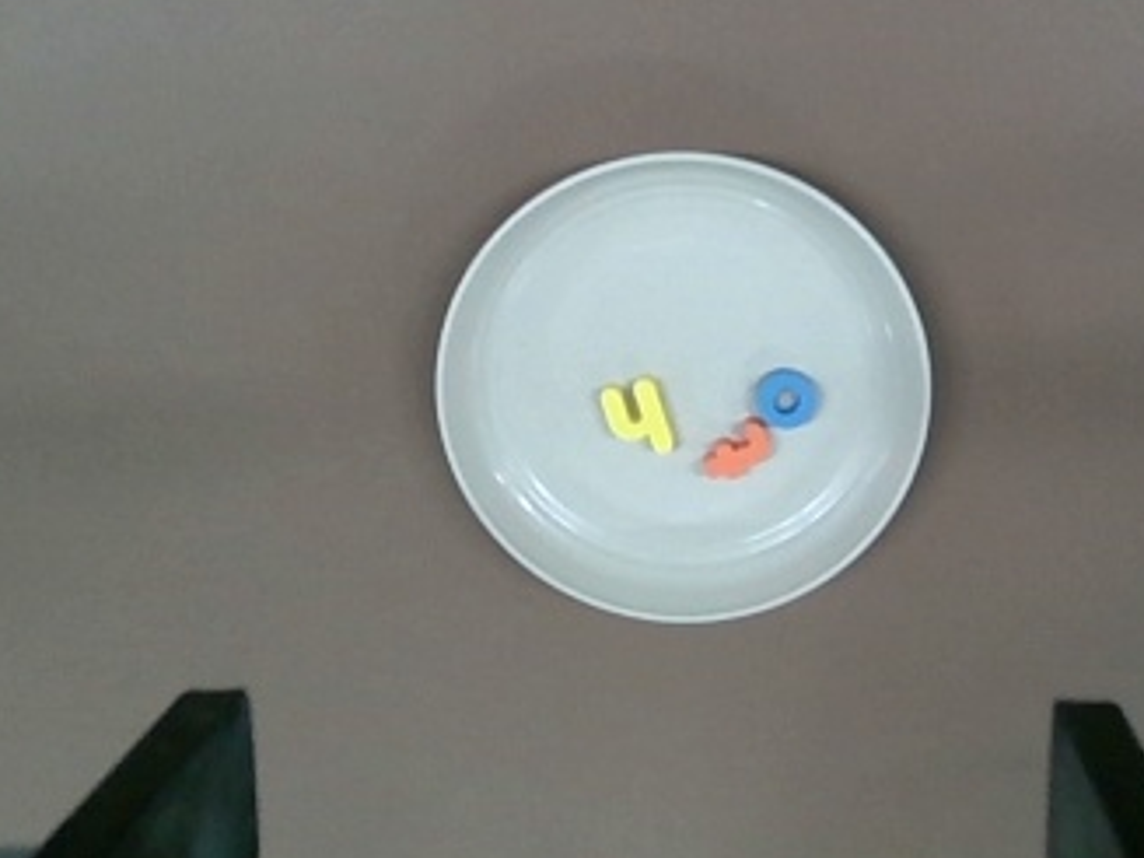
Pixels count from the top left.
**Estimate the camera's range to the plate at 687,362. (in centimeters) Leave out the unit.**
56.3

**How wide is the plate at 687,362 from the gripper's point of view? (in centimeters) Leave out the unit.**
19.8

